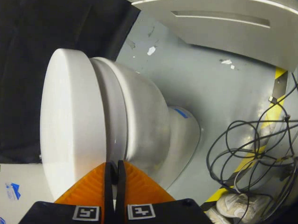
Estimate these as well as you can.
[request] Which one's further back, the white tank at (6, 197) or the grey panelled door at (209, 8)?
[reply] the white tank
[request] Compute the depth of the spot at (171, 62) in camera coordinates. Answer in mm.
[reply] approx. 524 mm
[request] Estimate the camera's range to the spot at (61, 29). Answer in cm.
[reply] approx. 60.4 cm
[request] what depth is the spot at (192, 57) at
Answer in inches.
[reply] approx. 18.6 in
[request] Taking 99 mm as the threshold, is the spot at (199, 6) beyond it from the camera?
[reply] yes
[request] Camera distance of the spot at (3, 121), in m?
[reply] approx. 0.623 m
